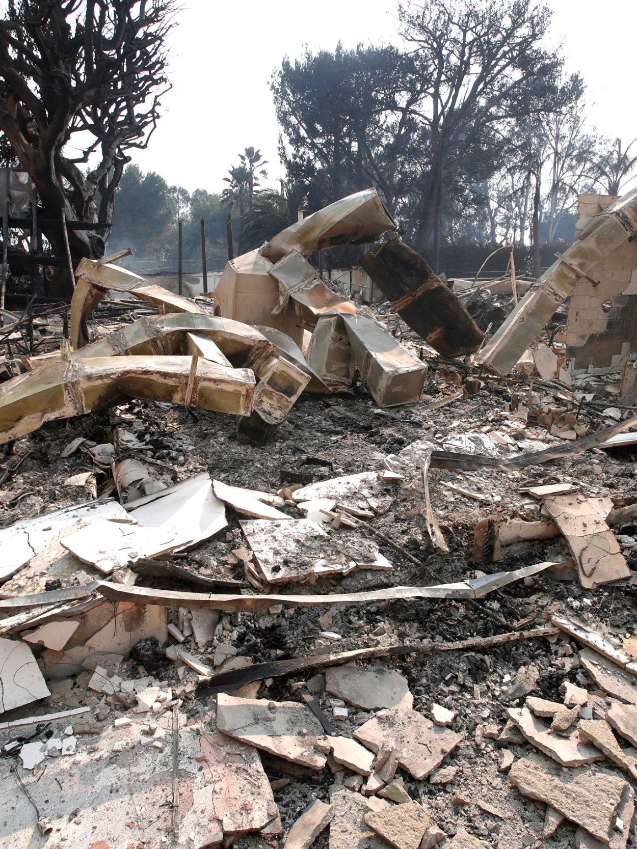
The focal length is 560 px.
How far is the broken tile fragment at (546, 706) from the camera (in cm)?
269.1
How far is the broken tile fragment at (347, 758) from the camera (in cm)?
239.5
